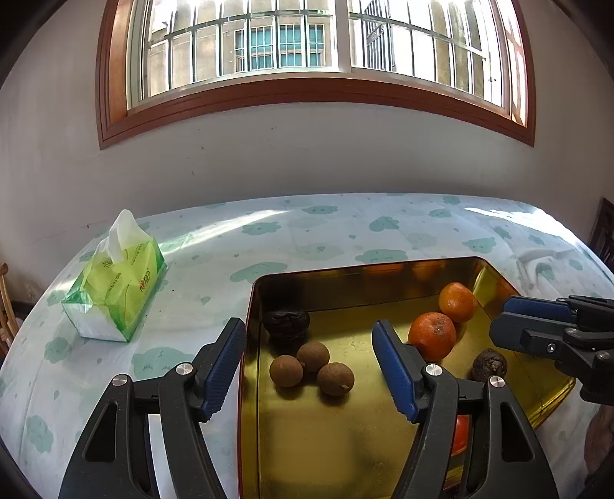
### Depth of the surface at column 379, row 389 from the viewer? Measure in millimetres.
Approximately 153 millimeters.

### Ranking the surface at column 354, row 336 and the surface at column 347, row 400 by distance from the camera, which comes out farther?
The surface at column 354, row 336.

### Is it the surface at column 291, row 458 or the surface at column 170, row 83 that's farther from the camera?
The surface at column 170, row 83.

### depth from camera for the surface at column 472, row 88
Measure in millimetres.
Approximately 604 millimeters.

